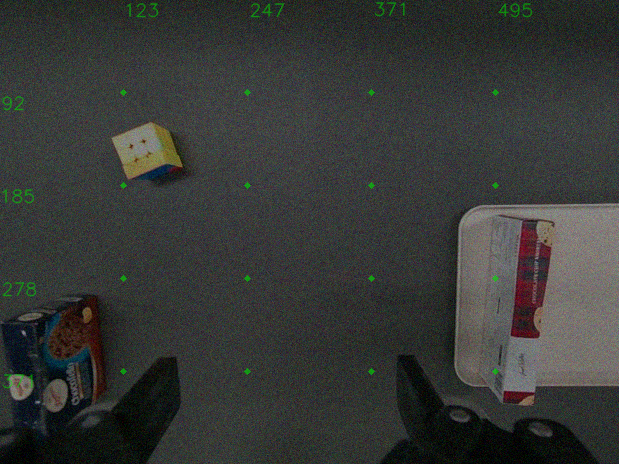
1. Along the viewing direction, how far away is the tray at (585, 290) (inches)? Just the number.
20.9
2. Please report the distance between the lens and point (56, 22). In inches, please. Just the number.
20.2
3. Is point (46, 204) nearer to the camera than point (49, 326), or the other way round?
point (49, 326)
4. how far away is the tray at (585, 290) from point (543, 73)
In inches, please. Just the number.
12.1
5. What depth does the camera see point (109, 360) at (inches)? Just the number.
22.2
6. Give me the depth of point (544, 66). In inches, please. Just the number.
19.8
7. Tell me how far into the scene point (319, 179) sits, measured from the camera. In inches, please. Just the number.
20.7
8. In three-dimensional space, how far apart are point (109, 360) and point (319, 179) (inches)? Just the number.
16.4
